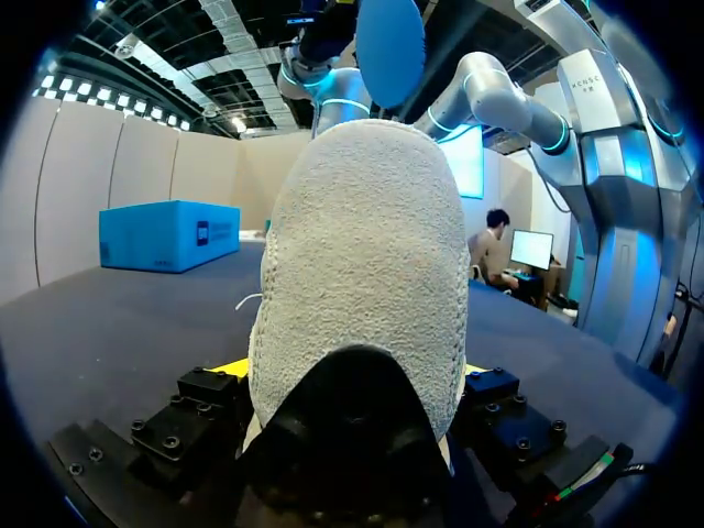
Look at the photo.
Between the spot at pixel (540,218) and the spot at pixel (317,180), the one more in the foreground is the spot at pixel (317,180).
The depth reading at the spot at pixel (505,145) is 122 inches.
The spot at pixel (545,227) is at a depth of 81 inches.
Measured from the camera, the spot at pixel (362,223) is 3 inches away.
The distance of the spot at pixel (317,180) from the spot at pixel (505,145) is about 185 inches.
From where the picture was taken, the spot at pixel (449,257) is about 3 inches away.
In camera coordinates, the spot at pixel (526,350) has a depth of 7 inches.
